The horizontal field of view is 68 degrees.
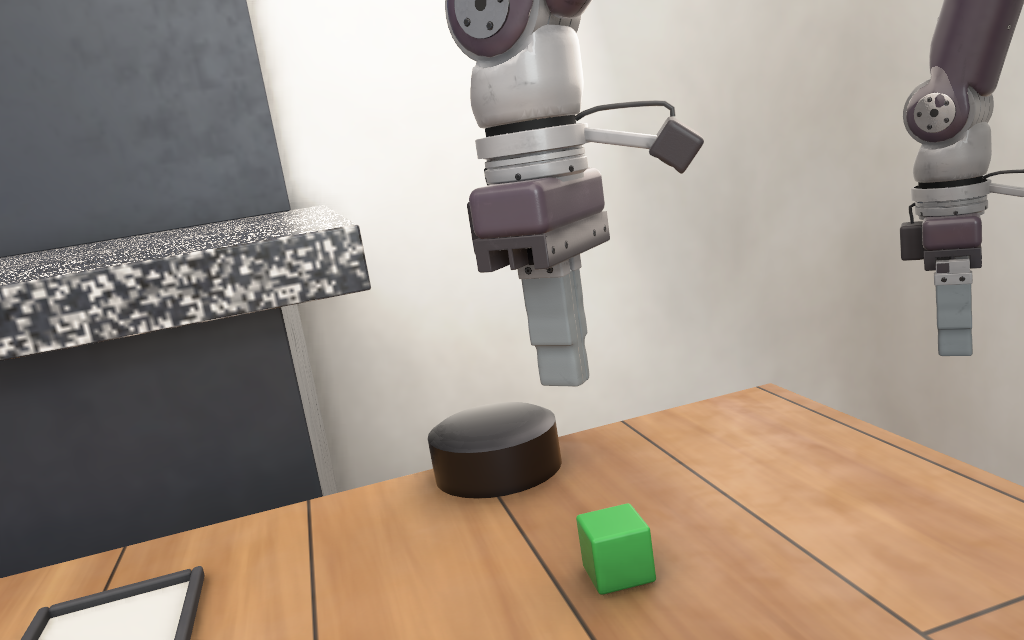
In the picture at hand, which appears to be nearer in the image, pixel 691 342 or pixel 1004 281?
pixel 691 342

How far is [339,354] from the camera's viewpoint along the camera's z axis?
122.4 cm

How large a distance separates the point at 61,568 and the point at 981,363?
1686 millimetres

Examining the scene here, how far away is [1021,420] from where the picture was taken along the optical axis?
1.651 meters

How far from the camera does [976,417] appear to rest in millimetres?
1614

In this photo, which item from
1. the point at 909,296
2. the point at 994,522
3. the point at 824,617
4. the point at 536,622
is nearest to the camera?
the point at 824,617

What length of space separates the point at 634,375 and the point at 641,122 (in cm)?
44.4

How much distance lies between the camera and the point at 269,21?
1.115 m

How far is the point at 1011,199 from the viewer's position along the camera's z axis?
1.543m

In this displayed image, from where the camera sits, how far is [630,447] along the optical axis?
539 millimetres

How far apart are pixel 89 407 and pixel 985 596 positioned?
60.2 cm

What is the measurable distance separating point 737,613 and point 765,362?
1.172 meters

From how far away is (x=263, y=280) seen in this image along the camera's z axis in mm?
551

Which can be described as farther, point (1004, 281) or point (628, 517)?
point (1004, 281)

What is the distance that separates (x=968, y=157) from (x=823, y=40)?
29.34 inches

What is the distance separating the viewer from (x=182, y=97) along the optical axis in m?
1.069

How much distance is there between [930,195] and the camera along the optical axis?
74.6 cm

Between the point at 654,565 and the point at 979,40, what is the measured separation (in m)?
0.602

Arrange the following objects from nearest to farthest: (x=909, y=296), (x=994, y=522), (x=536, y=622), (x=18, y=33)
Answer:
1. (x=536, y=622)
2. (x=994, y=522)
3. (x=18, y=33)
4. (x=909, y=296)

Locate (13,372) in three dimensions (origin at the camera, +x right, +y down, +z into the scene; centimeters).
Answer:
(-37.9, 4.0, 57.9)

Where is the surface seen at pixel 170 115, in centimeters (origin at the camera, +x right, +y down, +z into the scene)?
(-47.9, -28.7, 106.9)

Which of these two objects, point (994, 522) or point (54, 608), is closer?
point (994, 522)

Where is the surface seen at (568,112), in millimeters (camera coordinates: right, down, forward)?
(33, -121, 445)
